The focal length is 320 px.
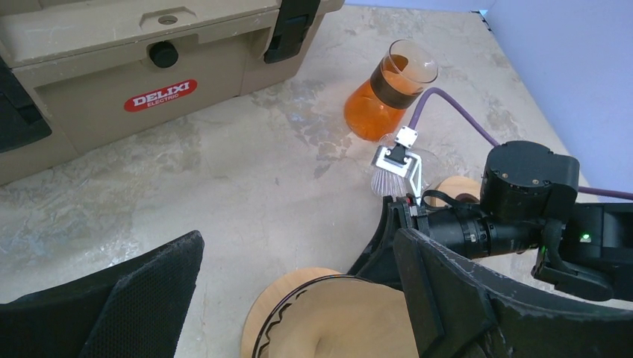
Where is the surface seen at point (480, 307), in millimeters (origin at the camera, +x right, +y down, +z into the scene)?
(38, 30, 75)

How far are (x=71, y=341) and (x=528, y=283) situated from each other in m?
0.577

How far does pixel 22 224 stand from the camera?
0.303 metres

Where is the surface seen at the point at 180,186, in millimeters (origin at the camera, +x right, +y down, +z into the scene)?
(-163, 5, 369)

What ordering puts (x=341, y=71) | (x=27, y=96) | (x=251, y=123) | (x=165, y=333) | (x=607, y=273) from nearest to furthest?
1. (x=165, y=333)
2. (x=27, y=96)
3. (x=607, y=273)
4. (x=251, y=123)
5. (x=341, y=71)

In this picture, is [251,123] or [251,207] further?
[251,123]

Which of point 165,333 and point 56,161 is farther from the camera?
point 56,161

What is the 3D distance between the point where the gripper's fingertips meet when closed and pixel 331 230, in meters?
0.268

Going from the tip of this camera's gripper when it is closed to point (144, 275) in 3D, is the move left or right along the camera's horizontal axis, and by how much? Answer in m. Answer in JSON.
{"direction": "left", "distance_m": 0.044}

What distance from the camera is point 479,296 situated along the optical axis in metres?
0.076

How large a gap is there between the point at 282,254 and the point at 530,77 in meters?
0.747

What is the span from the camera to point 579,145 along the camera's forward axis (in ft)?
2.271

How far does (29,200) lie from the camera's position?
1.027 ft

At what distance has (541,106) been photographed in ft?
2.458

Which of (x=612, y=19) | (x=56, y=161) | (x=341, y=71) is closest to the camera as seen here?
(x=56, y=161)

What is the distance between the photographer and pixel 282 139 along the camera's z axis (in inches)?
17.47

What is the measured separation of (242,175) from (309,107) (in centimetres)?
15.4

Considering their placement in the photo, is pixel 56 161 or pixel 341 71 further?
pixel 341 71

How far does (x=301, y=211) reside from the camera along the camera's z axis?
0.409 m

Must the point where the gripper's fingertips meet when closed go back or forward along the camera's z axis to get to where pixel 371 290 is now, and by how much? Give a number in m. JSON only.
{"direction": "forward", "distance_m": 0.054}

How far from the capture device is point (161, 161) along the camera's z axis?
1.226 feet

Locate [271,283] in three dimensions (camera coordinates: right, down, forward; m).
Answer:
(-0.056, 0.114, 0.359)

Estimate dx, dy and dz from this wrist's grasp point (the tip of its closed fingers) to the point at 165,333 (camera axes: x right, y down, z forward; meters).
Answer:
(-0.045, 0.027, -0.041)

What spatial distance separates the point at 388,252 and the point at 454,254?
19.5 cm

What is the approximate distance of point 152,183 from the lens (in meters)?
0.360

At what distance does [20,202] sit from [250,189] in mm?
224

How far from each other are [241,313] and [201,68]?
0.262 meters
